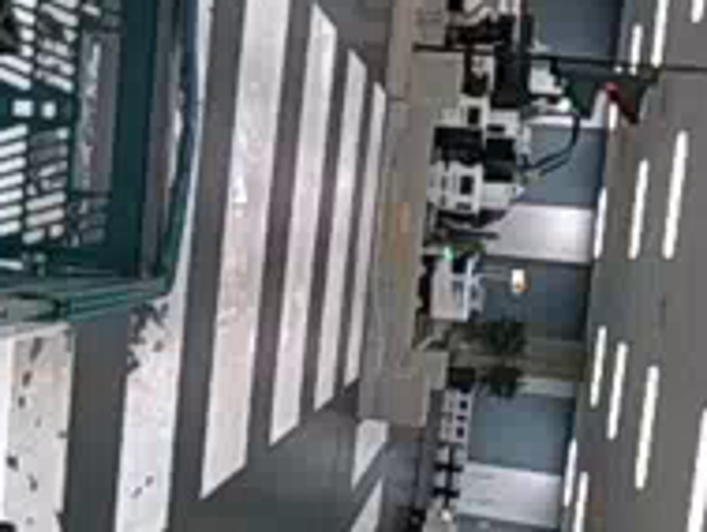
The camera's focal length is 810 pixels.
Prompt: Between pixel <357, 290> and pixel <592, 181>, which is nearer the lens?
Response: Pixel <357, 290> sits closer.

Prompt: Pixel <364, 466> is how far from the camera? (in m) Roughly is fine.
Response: Roughly 7.2 m.

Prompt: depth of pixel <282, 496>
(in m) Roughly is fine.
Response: Estimated at 4.5 m.

